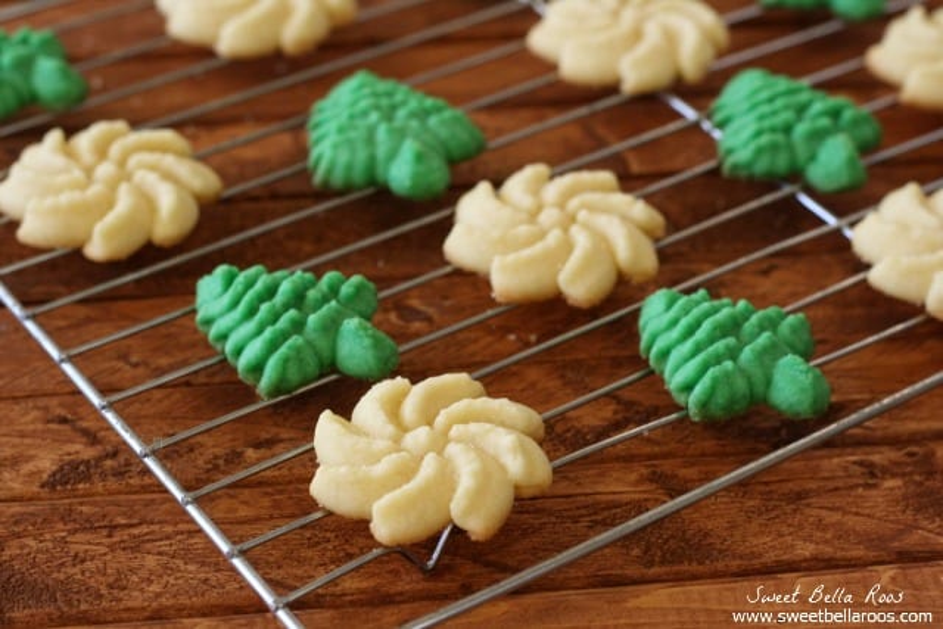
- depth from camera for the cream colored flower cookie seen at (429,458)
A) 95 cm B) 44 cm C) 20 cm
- B) 44 cm
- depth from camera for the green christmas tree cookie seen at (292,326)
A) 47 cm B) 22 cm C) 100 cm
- A) 47 cm
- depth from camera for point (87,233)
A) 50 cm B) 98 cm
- A) 50 cm
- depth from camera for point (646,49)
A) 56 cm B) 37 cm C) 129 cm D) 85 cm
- A) 56 cm
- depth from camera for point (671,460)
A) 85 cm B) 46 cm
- B) 46 cm
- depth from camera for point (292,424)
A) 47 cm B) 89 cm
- A) 47 cm
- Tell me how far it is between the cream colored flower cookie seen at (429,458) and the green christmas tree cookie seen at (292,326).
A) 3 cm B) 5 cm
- B) 5 cm
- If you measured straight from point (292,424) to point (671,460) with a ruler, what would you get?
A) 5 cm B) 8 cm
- B) 8 cm
